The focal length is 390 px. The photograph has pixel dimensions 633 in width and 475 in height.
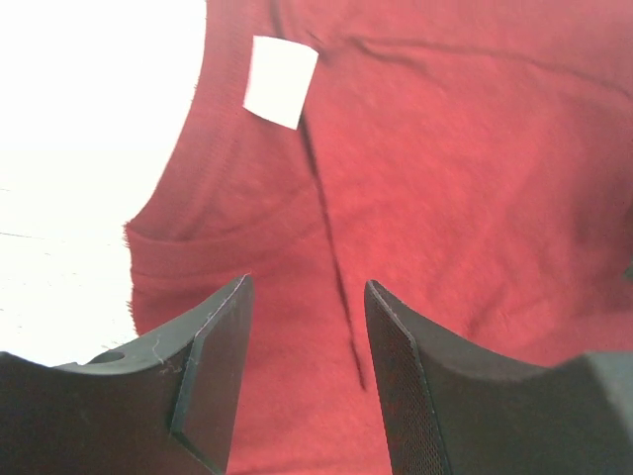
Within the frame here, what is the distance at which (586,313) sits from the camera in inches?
9.41

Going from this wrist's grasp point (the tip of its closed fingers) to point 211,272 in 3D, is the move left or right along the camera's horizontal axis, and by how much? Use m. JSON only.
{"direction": "left", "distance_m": 0.047}

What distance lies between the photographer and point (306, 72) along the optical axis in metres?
0.152

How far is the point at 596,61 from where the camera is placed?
20.0cm

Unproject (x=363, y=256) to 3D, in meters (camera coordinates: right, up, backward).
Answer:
(0.029, -0.008, -0.203)

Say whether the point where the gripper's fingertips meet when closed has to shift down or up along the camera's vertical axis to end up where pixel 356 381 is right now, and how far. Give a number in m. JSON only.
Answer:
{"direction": "down", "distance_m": 0.063}

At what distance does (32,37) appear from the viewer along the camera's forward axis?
0.517 ft

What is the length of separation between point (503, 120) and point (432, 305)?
10.5 centimetres

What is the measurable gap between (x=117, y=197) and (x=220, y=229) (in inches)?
1.92

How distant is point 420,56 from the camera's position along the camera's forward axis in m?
0.185

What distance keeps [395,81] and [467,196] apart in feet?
0.233

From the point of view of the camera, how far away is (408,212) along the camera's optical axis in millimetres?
202

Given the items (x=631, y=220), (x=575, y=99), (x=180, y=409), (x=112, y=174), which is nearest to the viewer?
(x=180, y=409)

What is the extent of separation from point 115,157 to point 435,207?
158 millimetres

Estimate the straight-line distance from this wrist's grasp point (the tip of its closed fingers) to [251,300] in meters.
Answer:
0.023

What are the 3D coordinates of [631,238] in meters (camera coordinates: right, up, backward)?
(0.194, 0.001, -0.231)

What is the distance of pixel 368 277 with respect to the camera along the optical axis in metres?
0.206

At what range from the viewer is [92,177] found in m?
0.174

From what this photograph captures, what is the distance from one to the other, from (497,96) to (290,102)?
112 millimetres

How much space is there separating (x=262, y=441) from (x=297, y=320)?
7.8cm

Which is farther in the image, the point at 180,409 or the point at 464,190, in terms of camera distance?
the point at 464,190

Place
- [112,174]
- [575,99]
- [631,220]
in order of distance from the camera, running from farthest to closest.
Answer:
[631,220] → [575,99] → [112,174]

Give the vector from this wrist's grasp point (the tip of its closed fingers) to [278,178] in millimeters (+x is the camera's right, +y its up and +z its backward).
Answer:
(-13, 48, -38)

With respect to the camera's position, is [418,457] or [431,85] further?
[431,85]

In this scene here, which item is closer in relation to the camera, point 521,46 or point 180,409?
point 180,409

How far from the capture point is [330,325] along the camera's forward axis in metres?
0.211

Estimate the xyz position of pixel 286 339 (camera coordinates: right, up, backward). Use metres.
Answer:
(-0.012, -0.053, -0.209)
